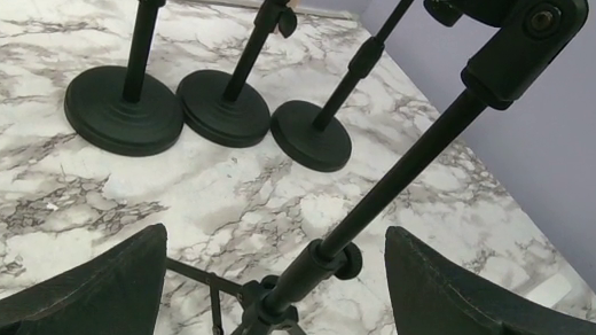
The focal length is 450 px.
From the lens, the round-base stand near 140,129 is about 17 inches away.
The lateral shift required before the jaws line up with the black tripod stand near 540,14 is 3 inches to the right.
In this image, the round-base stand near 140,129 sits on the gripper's left.
